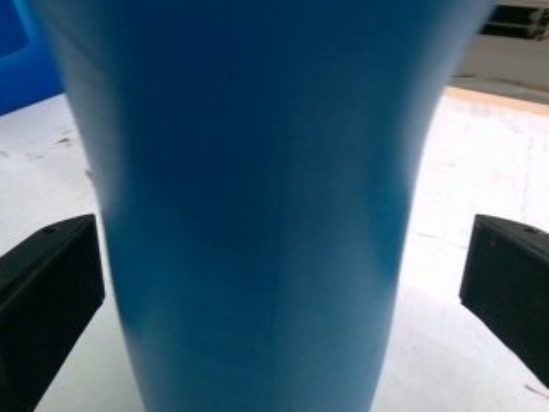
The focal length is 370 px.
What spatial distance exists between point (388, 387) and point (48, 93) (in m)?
0.359

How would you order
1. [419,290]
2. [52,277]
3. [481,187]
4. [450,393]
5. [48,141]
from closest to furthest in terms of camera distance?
1. [52,277]
2. [450,393]
3. [419,290]
4. [481,187]
5. [48,141]

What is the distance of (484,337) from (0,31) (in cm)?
38.0

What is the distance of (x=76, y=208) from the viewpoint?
0.212 m

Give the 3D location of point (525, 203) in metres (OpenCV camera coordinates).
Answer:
(0.148, -0.002, 0.231)

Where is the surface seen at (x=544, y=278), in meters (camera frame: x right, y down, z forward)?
(0.051, 0.014, 0.075)

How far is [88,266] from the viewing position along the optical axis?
83 mm

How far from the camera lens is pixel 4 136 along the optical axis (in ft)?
0.903

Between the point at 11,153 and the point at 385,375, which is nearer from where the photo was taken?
the point at 385,375

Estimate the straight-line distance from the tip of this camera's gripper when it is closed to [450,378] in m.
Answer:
0.094

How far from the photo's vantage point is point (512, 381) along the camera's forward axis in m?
0.145

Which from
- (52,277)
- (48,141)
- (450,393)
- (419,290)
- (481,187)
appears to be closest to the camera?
(52,277)

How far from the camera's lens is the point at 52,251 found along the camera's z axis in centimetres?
7.0

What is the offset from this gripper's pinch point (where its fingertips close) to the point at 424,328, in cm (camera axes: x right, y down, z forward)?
(6.3, 4.5, 4.9)

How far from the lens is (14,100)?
12.07 inches

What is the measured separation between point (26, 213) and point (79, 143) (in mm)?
81

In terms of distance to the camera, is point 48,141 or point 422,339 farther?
point 48,141

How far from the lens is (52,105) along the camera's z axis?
31.9 cm

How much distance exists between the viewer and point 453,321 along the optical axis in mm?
165

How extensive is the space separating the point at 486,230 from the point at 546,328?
0.023 m

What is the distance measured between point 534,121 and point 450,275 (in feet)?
0.692

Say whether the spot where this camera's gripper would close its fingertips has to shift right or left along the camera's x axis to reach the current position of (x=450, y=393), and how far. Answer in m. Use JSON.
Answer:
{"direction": "right", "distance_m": 0.064}

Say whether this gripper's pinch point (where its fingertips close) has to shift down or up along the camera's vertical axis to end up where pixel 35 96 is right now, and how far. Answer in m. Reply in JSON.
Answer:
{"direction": "up", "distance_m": 0.106}

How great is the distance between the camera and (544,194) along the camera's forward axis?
0.239 meters

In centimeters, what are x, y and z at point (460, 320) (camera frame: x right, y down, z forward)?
(7.9, 4.9, 16.5)

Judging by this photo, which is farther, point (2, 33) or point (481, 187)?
point (2, 33)
